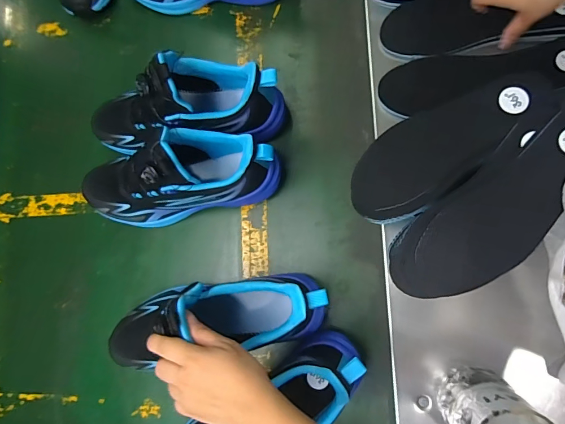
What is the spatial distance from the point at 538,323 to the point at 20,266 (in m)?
0.763

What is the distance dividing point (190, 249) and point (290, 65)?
31.1 centimetres

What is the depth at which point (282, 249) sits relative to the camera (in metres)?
0.502

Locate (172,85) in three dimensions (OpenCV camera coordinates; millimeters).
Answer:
(-121, -139, 404)

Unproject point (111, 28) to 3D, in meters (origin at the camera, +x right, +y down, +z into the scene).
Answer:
(-0.295, -0.316, 0.635)

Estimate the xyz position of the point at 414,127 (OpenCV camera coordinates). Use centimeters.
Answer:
(13.8, -8.8, 37.4)

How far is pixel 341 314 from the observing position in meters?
0.480

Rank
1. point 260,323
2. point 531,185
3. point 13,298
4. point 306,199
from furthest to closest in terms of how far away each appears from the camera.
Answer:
point 13,298 → point 306,199 → point 260,323 → point 531,185

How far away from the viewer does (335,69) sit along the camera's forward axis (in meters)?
0.526

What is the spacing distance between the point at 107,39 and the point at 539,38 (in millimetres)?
655

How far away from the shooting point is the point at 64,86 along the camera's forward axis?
0.621 m

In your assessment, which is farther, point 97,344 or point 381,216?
point 97,344

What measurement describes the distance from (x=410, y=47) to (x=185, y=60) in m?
0.293

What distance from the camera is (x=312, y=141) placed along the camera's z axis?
0.526 metres

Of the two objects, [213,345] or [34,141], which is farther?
[34,141]

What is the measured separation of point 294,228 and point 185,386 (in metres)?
0.251

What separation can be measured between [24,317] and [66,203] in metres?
0.191

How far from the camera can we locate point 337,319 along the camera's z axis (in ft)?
1.577

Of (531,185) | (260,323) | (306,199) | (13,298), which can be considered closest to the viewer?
(531,185)

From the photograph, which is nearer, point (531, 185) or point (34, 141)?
point (531, 185)

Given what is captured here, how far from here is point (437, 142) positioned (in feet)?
1.203

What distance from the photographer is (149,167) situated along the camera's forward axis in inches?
15.97

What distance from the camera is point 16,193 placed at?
61.5cm
